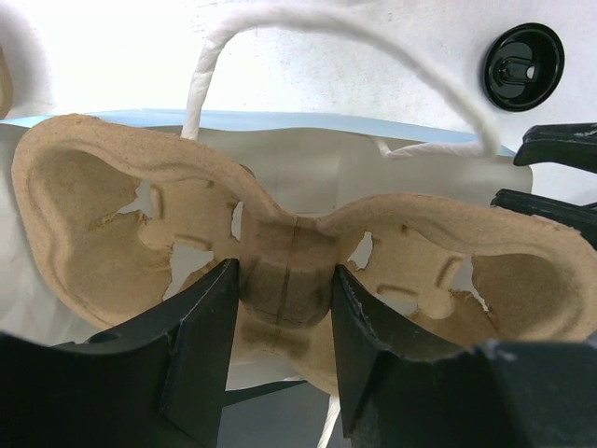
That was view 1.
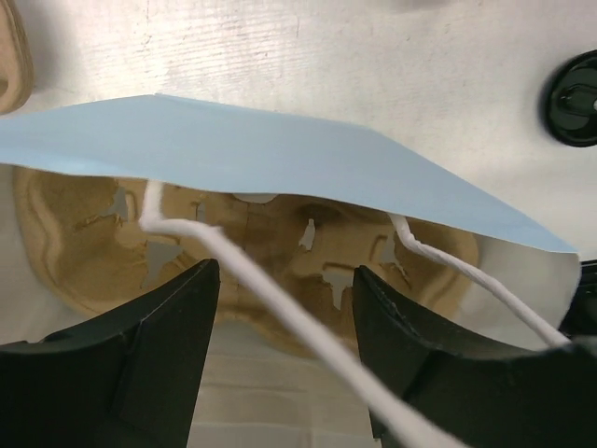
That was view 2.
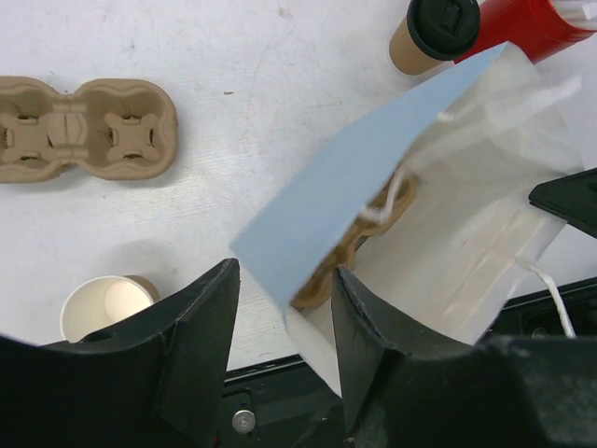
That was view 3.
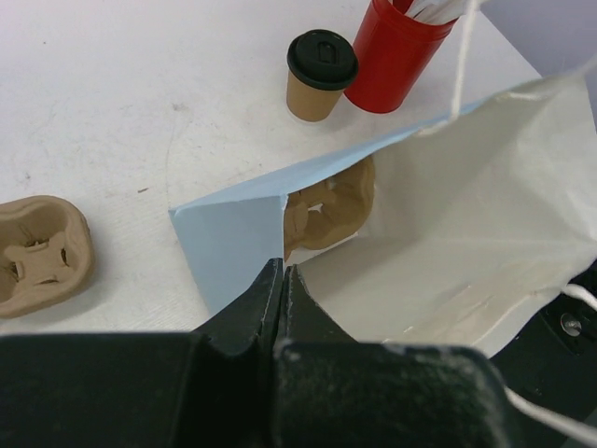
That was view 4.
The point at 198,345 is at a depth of 0.038m.
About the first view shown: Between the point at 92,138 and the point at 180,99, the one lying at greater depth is the point at 180,99.
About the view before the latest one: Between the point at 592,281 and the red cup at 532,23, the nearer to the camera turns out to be the red cup at 532,23.
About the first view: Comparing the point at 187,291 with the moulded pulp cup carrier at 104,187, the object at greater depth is the moulded pulp cup carrier at 104,187.
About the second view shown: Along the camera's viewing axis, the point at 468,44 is 0.344m out.
